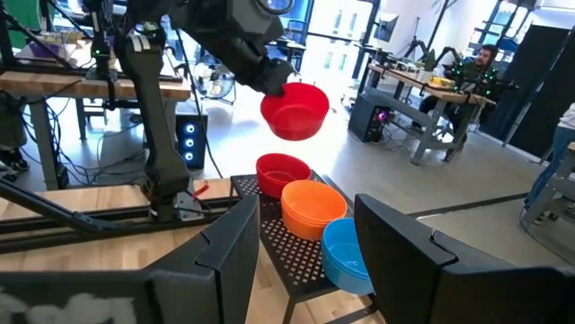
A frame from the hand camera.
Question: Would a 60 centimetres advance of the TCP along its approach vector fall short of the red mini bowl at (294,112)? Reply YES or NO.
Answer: NO.

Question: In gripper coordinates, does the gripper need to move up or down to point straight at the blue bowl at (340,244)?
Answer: In the gripper's own frame, the vertical direction toward the blue bowl at (340,244) is down.

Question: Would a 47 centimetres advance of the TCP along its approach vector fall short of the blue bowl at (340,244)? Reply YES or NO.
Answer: NO.

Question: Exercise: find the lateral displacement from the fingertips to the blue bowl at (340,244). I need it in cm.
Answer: Close to 8.0 centimetres to the right.

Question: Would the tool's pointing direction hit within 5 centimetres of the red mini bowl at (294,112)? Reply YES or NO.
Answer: YES.

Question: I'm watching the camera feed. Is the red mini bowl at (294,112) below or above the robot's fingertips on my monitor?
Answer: The red mini bowl at (294,112) appears above the robot's fingertips in the camera image.

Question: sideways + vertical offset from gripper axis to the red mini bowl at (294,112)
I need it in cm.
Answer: It's 0.2 centimetres to the right and 3.7 centimetres down in the gripper's frame.

